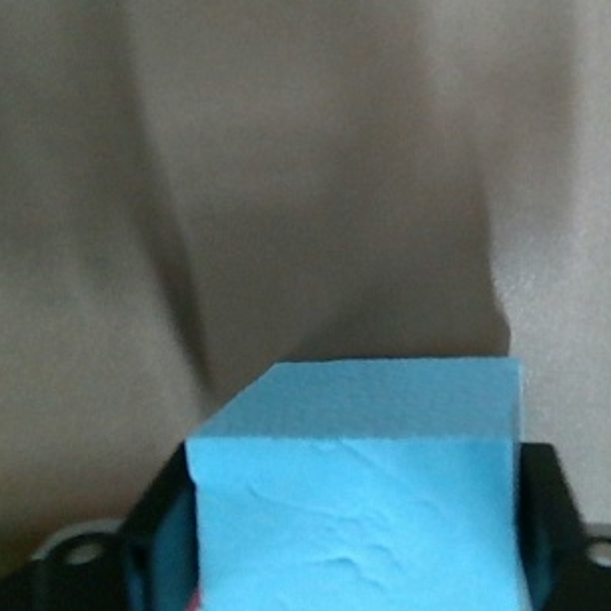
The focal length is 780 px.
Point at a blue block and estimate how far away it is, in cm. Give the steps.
Location: (357, 479)
Edge pixels: (198, 529), (513, 523)
Span in the image = √((513 − 198)² + (529 − 523)²) = 315 px
Physical span ≈ 5.6 cm
Distance = focal length × physical span ÷ span in the image = 780 × 5.6 ÷ 315 = 13.9 cm
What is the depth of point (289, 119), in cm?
16.3
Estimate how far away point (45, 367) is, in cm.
18.4
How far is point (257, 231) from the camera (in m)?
0.173
